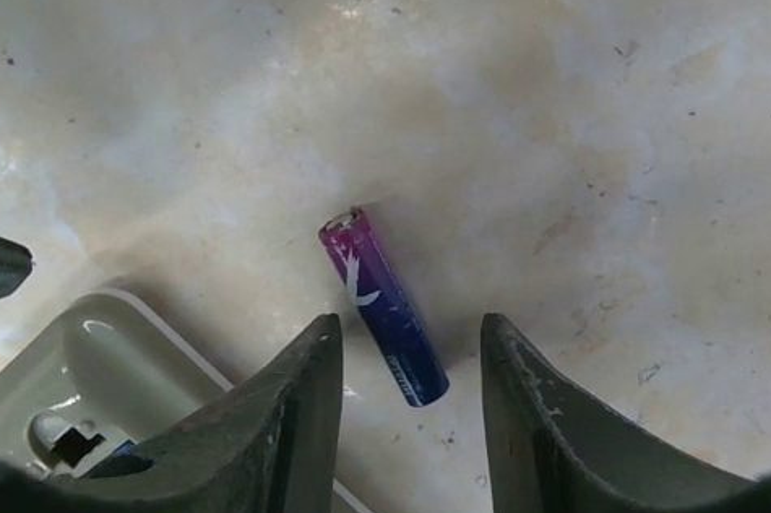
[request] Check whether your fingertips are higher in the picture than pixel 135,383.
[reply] yes
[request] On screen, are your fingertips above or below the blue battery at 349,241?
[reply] below
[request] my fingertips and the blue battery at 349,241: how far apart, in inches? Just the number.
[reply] 1.0
